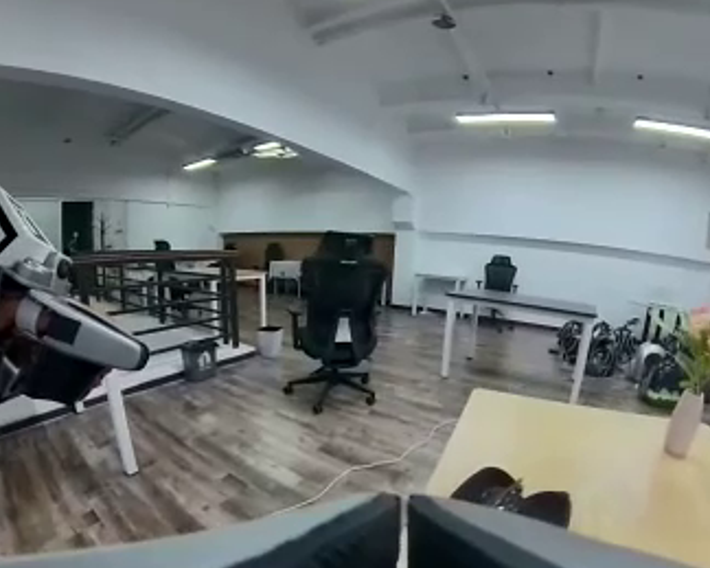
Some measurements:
depth reading for the case located at (x=509, y=498): 0.32m
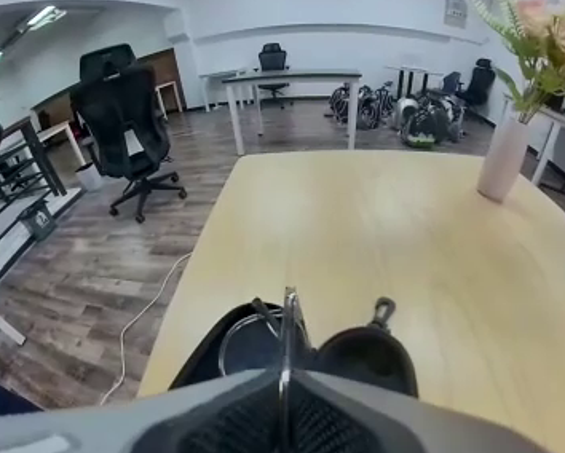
depth reading for point (x=471, y=114): 3.92m
